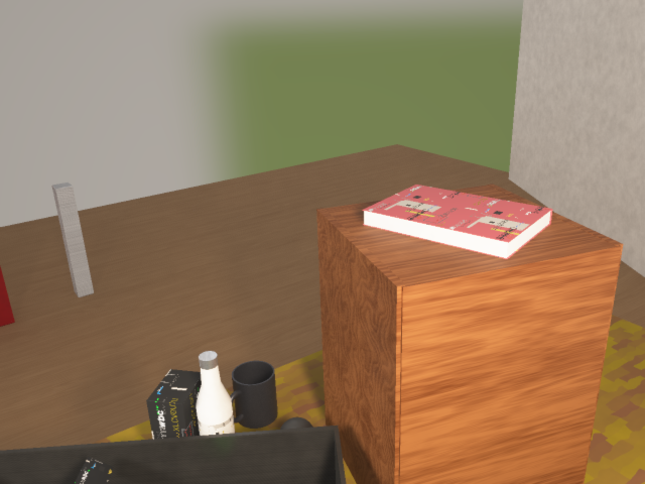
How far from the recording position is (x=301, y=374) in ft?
4.379

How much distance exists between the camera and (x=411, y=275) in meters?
0.759

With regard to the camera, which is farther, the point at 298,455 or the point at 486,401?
the point at 298,455

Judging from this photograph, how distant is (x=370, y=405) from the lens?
35.28 inches

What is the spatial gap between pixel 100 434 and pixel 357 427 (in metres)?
1.849

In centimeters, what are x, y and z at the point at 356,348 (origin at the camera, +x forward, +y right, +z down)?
(91.9, 5.1, 16.2)

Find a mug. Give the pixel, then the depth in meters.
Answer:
[254, 397], 1.146 meters

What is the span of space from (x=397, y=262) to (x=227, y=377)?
7.129 ft

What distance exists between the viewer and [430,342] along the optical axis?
773 mm

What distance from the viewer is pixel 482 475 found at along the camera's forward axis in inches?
35.19

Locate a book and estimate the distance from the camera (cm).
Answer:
(460,220), 86.6 cm

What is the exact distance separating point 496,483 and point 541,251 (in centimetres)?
36.6

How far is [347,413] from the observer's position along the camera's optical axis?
1020mm

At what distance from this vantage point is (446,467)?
864mm

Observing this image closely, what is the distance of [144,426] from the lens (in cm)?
119.2

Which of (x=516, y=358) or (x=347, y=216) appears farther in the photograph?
(x=347, y=216)

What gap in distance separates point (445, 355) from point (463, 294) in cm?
8.7

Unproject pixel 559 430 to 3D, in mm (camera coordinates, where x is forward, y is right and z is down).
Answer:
(914, 360, 285)
